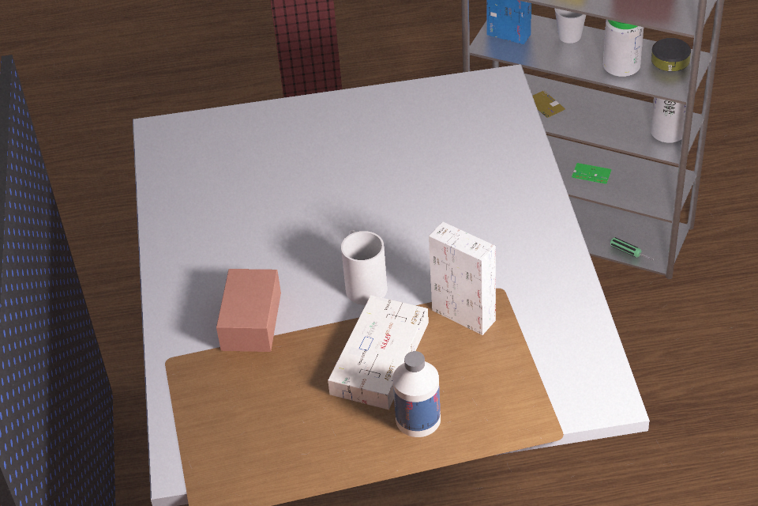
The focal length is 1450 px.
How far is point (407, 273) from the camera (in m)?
2.448
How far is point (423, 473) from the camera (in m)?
3.128
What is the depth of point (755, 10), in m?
4.213
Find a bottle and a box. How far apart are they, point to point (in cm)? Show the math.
Bottle: at (416, 396), depth: about 213.5 cm
Box: at (377, 351), depth: about 228.2 cm
Gap across the image: about 8.0 cm
Depth gap = 228.2 - 213.5 = 14.7 cm
Total distance = sqrt(gap across the image^2 + depth gap^2) = sqrt(8.0^2 + 14.7^2) = 16.7 cm
